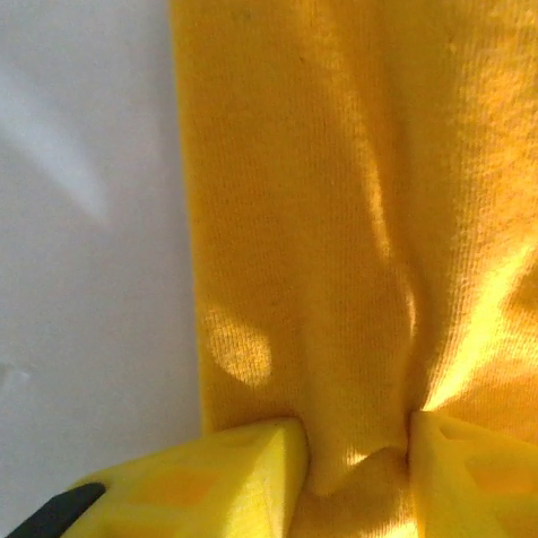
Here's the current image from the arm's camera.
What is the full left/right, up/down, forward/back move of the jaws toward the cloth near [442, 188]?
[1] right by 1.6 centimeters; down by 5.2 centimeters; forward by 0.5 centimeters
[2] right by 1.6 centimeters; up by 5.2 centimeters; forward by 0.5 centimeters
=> 2
